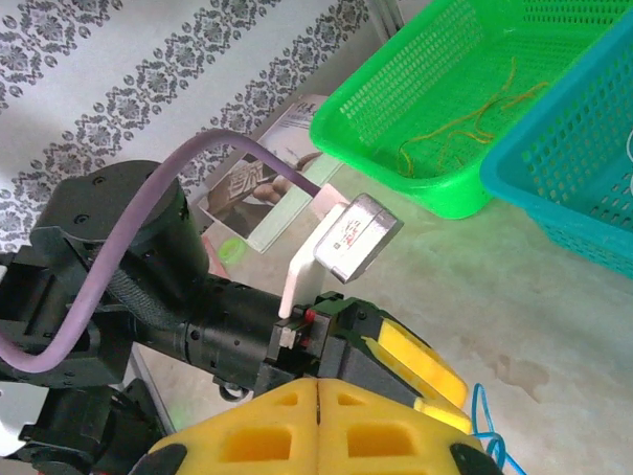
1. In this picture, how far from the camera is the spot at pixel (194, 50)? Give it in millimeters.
around 644 mm
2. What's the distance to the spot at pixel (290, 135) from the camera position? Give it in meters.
around 0.658 m
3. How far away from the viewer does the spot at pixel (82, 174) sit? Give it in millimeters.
around 616 mm
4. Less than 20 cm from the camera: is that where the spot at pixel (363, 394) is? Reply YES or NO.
YES
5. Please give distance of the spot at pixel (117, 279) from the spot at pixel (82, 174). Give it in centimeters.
around 51.4 cm
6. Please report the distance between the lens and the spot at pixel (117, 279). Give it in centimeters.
around 18.8 cm
